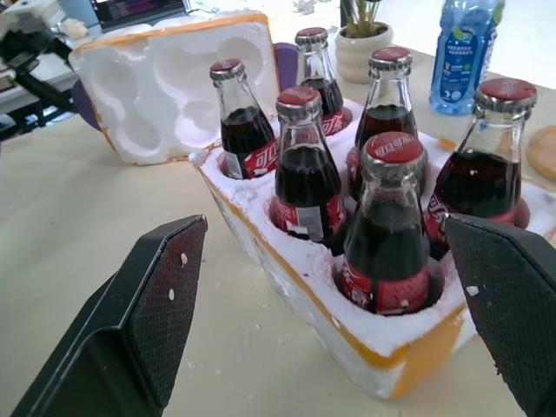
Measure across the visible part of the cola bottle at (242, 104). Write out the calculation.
Physical size ≈ 9.6 cm
Edges: (237, 59), (251, 177)
Apparent size = √((251 − 237)² + (177 − 59)²) = 119 px
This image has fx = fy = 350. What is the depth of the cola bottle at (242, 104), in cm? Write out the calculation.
Distance = focal length × physical size ÷ apparent size = 350 × 9.6 ÷ 119 = 28.2 cm
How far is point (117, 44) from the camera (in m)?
0.40
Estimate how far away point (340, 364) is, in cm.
24.9
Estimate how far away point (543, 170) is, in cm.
37.5
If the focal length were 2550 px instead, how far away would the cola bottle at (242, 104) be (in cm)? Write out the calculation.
Distance = focal length × physical size ÷ apparent size = 2550 × 9.6 ÷ 119 = 205.7 cm
